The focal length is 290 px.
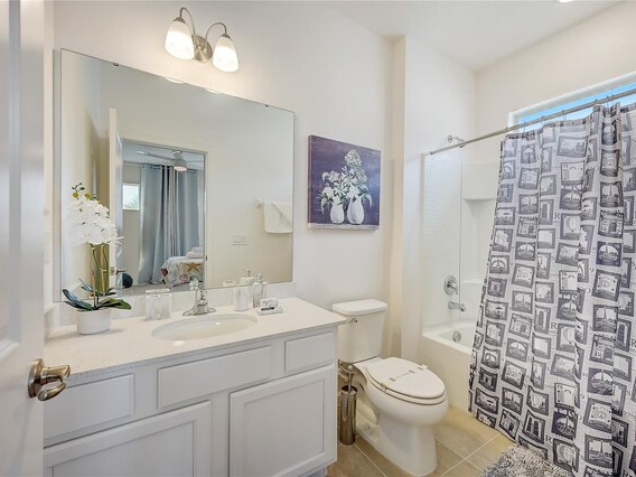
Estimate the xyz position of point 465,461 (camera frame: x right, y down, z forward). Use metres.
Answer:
(0.81, 1.23, 1.55)

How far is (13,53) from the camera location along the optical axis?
55 centimetres

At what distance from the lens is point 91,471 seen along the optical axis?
3.11ft

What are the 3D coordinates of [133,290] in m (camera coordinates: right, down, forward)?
(-0.87, 0.25, 1.43)

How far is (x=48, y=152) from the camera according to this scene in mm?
1234

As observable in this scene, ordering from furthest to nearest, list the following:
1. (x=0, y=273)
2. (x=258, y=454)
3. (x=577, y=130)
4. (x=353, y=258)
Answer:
(x=353, y=258) > (x=577, y=130) > (x=258, y=454) > (x=0, y=273)

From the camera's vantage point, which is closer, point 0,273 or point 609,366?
point 0,273

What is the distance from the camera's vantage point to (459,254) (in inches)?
99.6

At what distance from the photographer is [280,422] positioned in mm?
1262

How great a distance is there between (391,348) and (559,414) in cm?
103

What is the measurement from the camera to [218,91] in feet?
5.27

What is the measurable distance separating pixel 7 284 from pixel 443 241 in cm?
249

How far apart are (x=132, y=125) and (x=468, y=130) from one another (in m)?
2.59

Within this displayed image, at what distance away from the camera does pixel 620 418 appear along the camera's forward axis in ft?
4.18

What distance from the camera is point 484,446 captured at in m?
1.65

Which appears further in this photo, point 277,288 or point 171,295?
point 277,288

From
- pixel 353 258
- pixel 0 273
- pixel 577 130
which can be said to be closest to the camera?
pixel 0 273

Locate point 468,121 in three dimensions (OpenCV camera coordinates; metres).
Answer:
(1.39, -1.08, 2.59)

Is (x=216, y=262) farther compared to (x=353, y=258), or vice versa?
(x=353, y=258)

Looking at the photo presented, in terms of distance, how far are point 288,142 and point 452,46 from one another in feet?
5.37

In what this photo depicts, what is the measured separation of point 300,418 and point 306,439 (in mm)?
114

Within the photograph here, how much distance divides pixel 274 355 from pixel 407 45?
2.30m

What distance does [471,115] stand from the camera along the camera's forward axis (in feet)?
8.59
